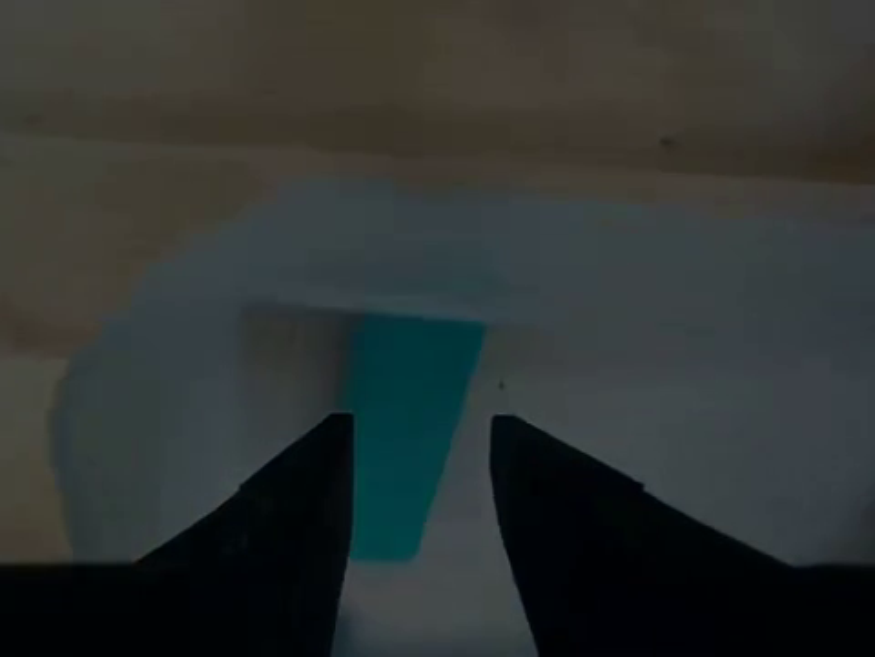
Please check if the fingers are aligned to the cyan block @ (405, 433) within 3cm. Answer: Yes.
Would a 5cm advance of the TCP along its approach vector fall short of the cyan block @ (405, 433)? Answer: No.
